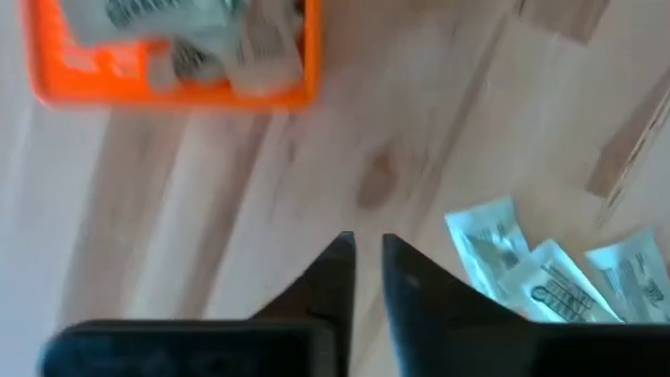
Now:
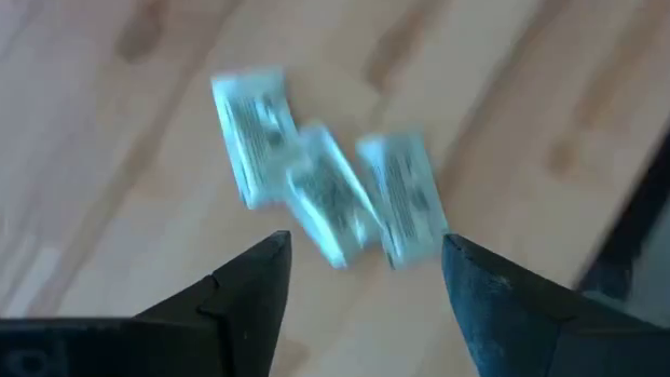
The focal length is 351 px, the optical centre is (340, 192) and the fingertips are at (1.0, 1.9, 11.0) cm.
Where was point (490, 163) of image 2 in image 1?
out of view
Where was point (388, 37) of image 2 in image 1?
[611, 145]
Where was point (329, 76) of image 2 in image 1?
[553, 192]
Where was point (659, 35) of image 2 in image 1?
out of view
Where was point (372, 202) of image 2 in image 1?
[608, 301]
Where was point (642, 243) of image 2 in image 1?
out of view
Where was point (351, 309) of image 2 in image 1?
out of view
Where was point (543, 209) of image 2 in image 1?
out of view
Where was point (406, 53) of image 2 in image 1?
[632, 157]
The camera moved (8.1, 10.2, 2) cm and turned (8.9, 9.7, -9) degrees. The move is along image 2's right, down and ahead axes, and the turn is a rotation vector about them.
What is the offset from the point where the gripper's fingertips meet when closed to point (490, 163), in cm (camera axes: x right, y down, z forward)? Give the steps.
Match in image 1: out of view, so can't triangulate
Depth by eye ≈ 17.9 cm
Right of the camera = (x − centre x) × depth ÷ focal length = (490 − 340) × 17.9 ÷ 351 = 7.6 cm
Down from the camera = (y − centre y) × depth ÷ focal length = (163 − 192) × 17.9 ÷ 351 = -1.5 cm
Offset = (right, down, depth) − fingertips = (7.6, -1.5, 17.9) − (1.0, 1.9, 11.0) = (6.6, -3.4, 6.9) cm
Is that point where the fingertips would close? no
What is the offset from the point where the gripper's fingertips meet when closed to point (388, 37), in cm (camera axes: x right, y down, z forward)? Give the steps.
Match in image 1: (611, 145)
Lens distortion: small
With the camera's turn undone = (611, 145) rotated by (-8.9, -9.7, 9) degrees = (526, 236)
Parallax in y = 236 − 37 = 199 px
Pixels from centre = 236 − 192 = 44 px
Depth = (focal length × move down − pixels from centre × move ahead) ÷ parallax = (351 × 10.2 − 44 × 2) ÷ 199 = (3580.2 − 88) ÷ 199 = 3492.2 ÷ 199 = 17.5 cm
Right of the camera = (x − centre x) × depth ÷ focal length = (388 − 340) × 17.5 ÷ 351 = 2.4 cm
Down from the camera = (y − centre y) × depth ÷ focal length = (37 − 192) × 17.5 ÷ 351 = -7.7 cm
Offset = (right, down, depth) − fingertips = (2.4, -7.7, 17.5) − (1.0, 1.9, 11.0) = (1.4, -9.6, 6.5) cm
Is that point where the fingertips would close? no
